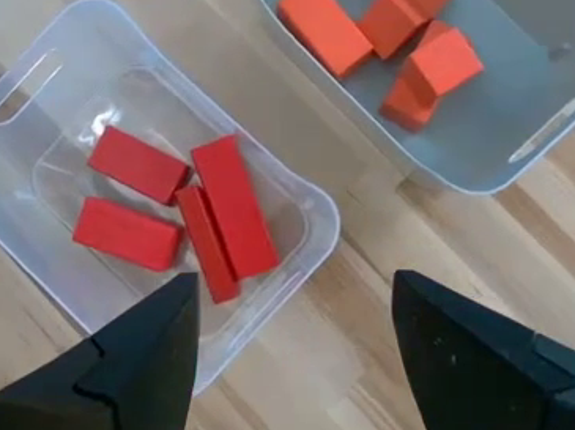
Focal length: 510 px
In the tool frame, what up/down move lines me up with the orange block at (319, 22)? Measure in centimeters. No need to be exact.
up: 5
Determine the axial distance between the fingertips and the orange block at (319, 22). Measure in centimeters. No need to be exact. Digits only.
24
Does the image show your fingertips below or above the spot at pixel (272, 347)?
above
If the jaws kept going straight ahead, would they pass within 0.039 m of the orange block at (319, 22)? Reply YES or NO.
NO
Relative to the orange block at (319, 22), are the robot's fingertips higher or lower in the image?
lower
